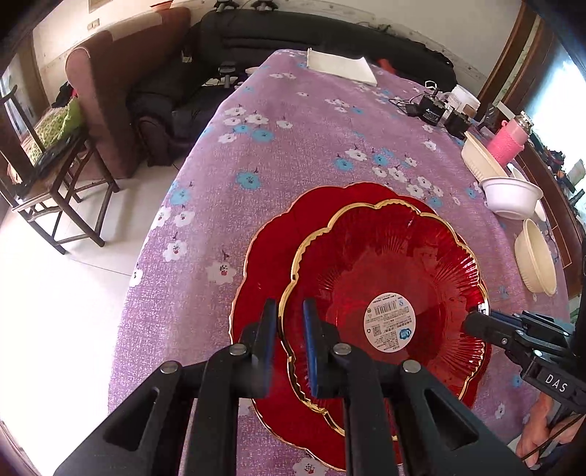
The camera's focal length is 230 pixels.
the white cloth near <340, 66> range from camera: 42.8 cm
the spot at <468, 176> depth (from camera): 28.6 cm
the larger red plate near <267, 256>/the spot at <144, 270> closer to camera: the larger red plate near <267, 256>
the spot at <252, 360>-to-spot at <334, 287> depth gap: 7.3 cm
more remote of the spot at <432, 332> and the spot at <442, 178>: the spot at <442, 178>
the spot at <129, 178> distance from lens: 107.8 cm
